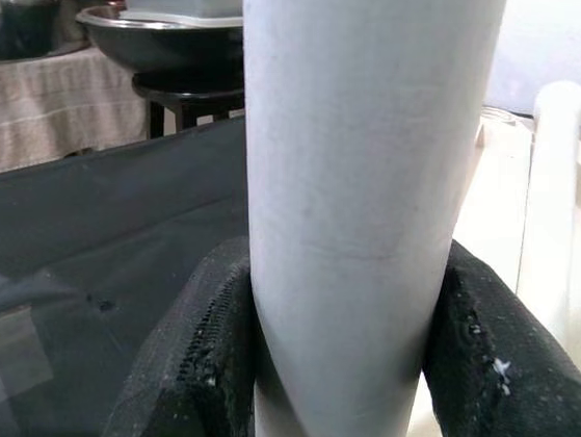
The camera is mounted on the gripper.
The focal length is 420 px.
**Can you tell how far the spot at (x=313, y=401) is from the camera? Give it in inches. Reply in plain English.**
From the viewpoint of this photo, the spot at (x=313, y=401) is 2.9 inches away.

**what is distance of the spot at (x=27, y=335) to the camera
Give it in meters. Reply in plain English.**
Measured from the camera, the spot at (x=27, y=335) is 0.220 meters away.

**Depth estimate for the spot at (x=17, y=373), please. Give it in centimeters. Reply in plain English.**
The spot at (x=17, y=373) sits 20.0 centimeters from the camera.

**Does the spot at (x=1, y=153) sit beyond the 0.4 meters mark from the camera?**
Yes.

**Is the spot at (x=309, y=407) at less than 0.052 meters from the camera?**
No.

